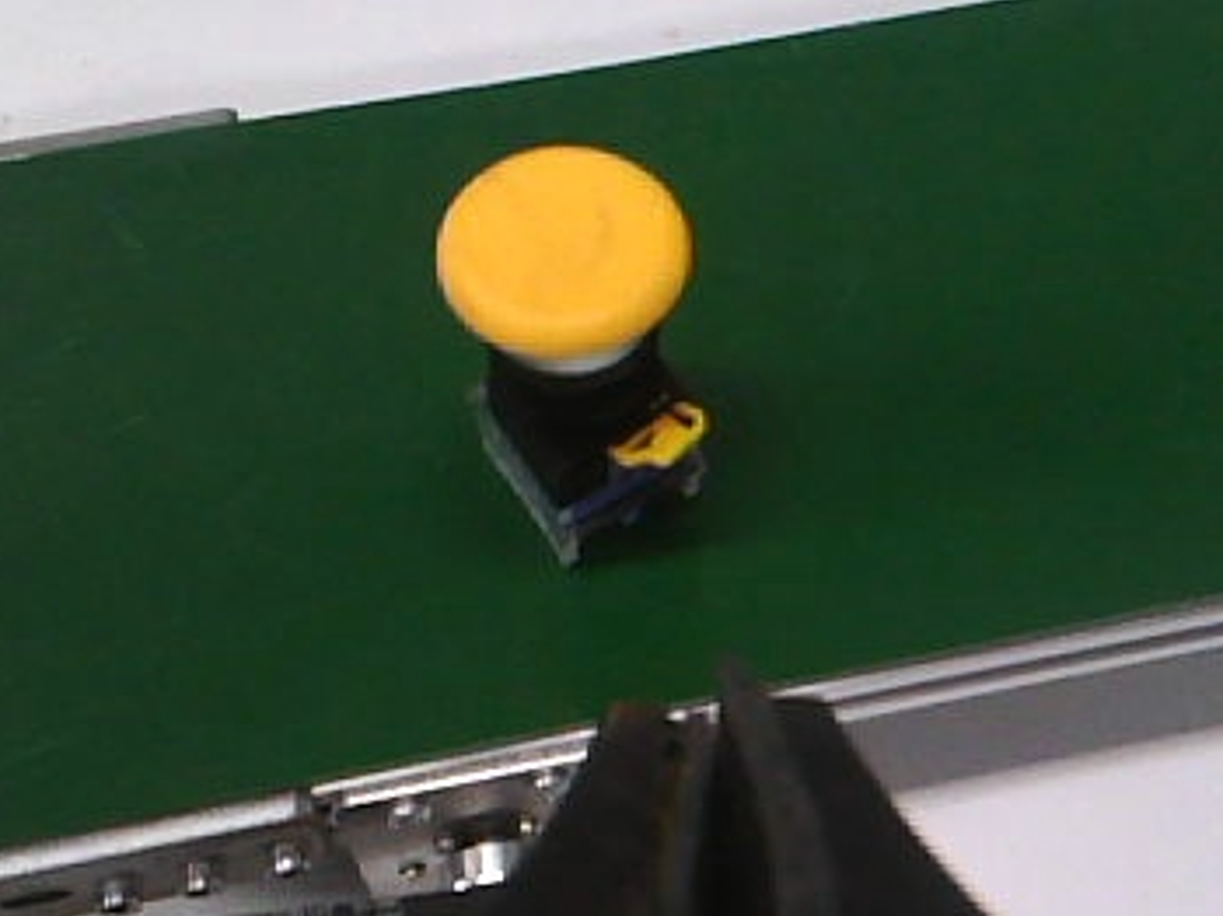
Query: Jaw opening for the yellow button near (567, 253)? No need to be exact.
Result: About 4 centimeters, judging by the image.
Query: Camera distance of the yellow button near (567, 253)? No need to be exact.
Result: 25 centimeters from the camera.
